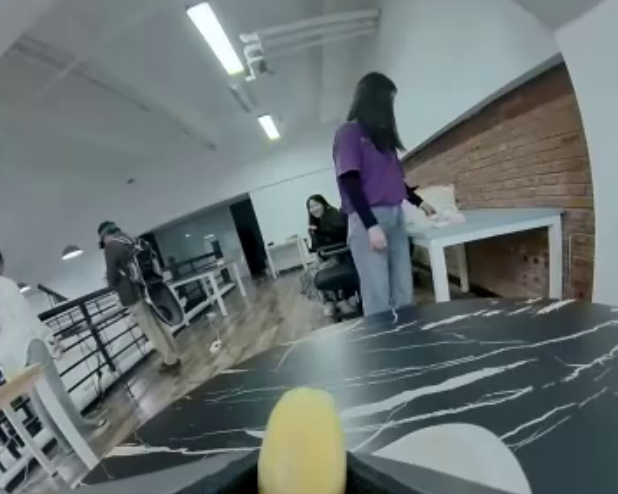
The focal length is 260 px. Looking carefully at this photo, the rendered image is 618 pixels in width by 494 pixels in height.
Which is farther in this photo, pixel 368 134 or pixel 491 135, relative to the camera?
pixel 491 135

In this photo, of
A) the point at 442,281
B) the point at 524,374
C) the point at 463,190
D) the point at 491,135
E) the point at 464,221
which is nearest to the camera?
the point at 524,374

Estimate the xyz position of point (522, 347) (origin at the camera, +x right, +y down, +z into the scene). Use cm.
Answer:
(23.6, 9.6, 22.7)

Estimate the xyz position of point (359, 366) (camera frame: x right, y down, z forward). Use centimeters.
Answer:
(6.1, 13.8, 28.3)

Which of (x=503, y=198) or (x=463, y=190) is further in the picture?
(x=463, y=190)

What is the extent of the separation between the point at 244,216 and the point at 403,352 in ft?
18.634

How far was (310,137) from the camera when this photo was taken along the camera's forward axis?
5.597 meters

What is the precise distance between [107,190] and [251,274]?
3682 mm

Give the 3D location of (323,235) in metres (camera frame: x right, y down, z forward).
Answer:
(0.137, -0.115, 2.663)

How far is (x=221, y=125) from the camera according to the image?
4838mm

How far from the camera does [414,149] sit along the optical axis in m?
2.623

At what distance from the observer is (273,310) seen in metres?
3.359

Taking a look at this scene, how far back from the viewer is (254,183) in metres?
5.600

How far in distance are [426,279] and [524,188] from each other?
1694 millimetres

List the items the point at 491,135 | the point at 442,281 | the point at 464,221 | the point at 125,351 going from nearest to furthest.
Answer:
the point at 442,281 < the point at 464,221 < the point at 491,135 < the point at 125,351

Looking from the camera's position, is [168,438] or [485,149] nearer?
[168,438]

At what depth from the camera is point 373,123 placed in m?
1.244

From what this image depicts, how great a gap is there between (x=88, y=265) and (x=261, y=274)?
13.186 feet

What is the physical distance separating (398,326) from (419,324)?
1.23 inches

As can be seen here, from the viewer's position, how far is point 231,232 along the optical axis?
568.7 centimetres

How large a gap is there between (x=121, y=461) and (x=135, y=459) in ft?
0.069

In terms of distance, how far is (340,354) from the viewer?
325 millimetres

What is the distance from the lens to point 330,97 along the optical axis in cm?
455.1
